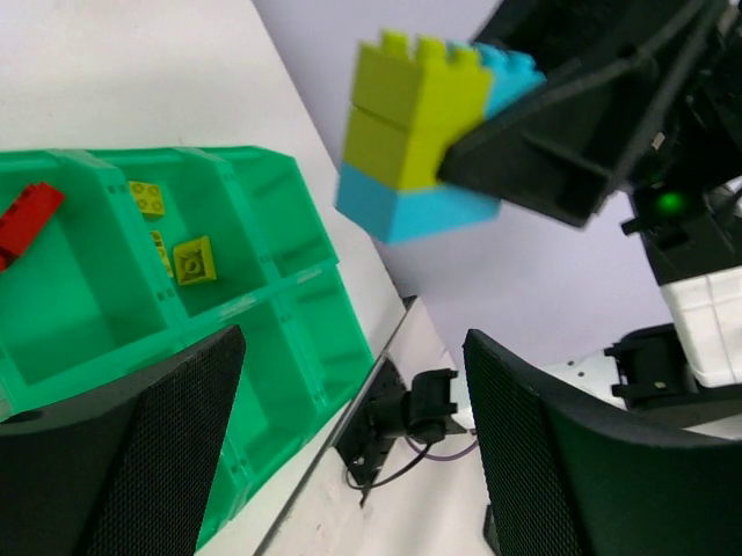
### Horizontal alignment with the red lego @ (29, 213) requires moving which way, left or right?
left

### What is the current distance between the fingertips and the small yellow lego @ (194, 260)? Give it in millimeters. Leave out the unit.
349

### To get my fingers lined up with the yellow-green lego @ (431, 86), which way and how far do I move sideways? Give it in millimeters.
right by 23

### How far forward until the jaws are level with the yellow-green lego @ (431, 86)? Give it in millimeters. Leave out the unit.
43

